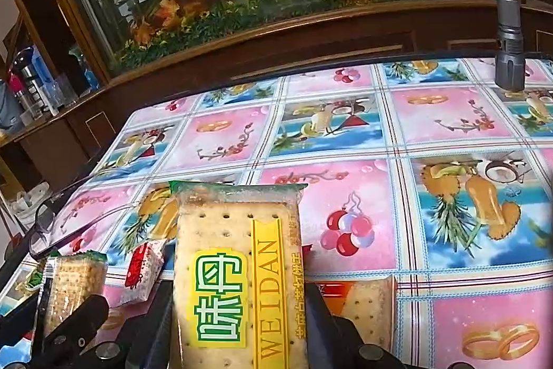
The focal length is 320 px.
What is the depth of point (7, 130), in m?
1.428
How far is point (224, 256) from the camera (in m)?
0.111
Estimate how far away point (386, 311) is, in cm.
15.3
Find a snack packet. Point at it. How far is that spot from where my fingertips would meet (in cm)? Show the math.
Where the fingertips would meet: at (237, 294), depth ~ 12.9 cm
Snack packet: at (239, 358), depth ~ 9.3 cm
Ahead = object depth - fingertip depth = 9.3 - 12.9 = -3.6 cm
Right of the fingertips ~ 0.0 cm
Down from the fingertips ~ 1.1 cm
Straight-line distance = sqrt(ahead**2 + right**2 + down**2) = sqrt((-3.6)**2 + 0.0**2 + 1.1**2) = 3.8 cm
